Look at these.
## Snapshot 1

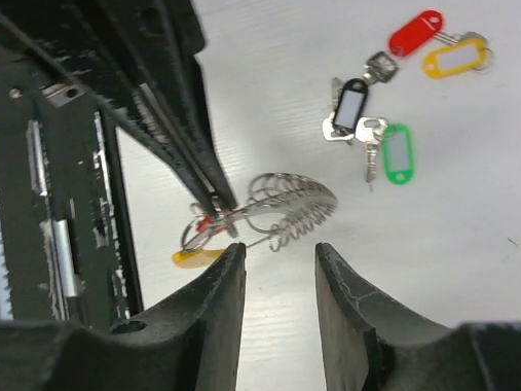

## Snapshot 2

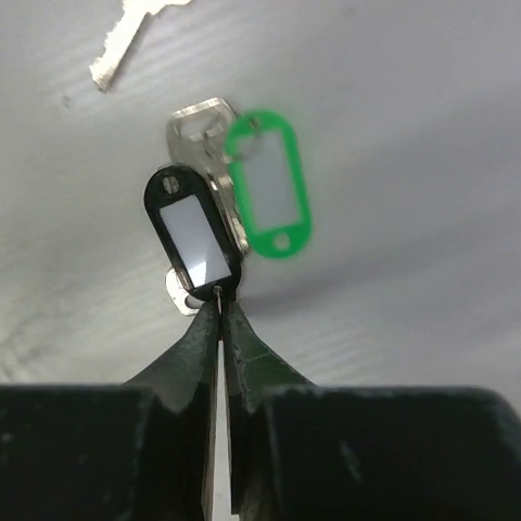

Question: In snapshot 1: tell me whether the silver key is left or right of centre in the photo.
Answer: right

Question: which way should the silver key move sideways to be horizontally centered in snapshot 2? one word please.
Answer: right

